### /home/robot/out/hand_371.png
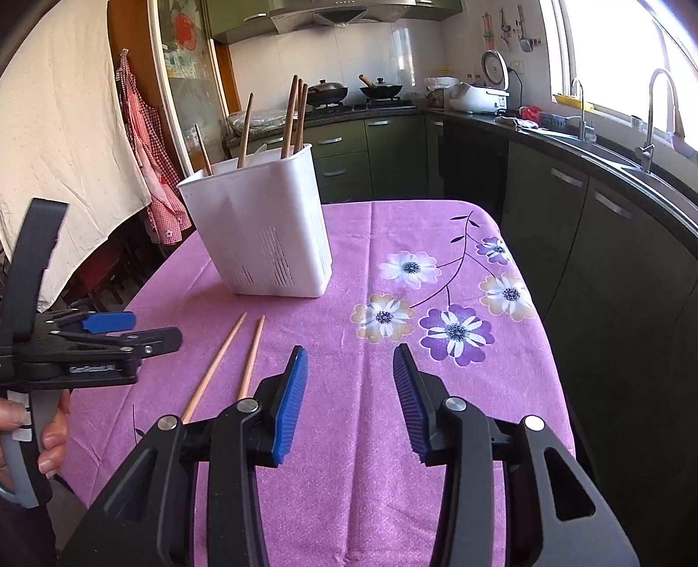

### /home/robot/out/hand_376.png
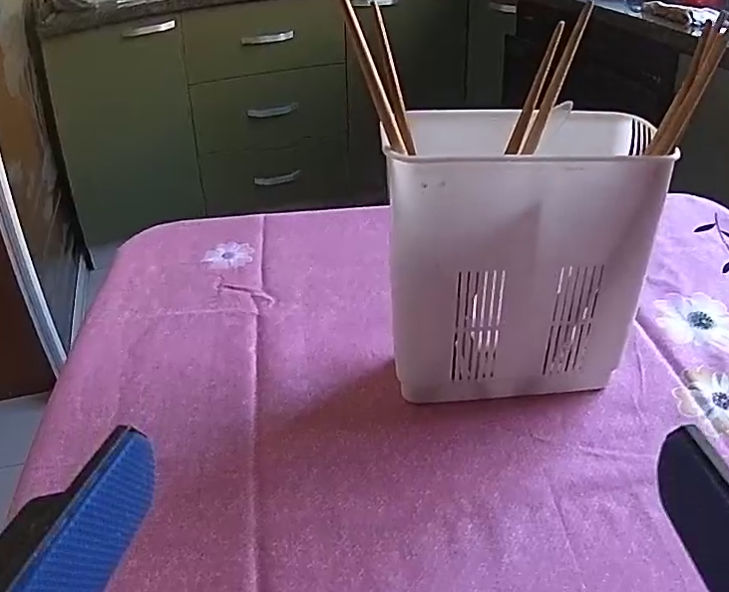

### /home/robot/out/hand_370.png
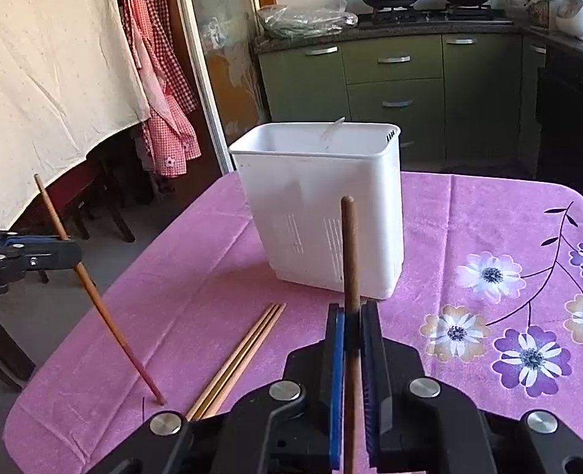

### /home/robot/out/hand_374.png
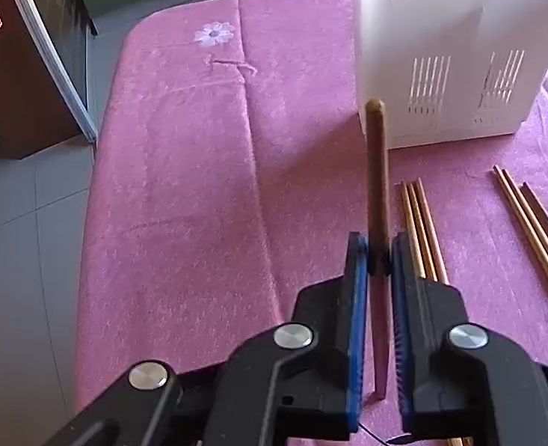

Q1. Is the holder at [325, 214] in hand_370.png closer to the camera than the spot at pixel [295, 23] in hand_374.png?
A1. yes

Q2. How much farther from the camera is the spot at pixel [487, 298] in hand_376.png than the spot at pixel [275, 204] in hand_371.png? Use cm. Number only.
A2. 8.1

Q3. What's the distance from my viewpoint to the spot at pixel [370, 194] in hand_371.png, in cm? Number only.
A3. 181.7

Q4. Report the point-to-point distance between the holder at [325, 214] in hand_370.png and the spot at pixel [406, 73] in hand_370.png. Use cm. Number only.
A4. 156.0

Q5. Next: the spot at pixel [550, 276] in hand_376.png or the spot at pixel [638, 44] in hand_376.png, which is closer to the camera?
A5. spot at pixel [550, 276] in hand_376.png

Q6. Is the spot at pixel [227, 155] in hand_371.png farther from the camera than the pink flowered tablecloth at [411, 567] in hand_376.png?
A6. yes

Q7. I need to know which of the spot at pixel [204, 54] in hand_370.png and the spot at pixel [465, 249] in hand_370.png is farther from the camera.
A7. spot at pixel [204, 54] in hand_370.png

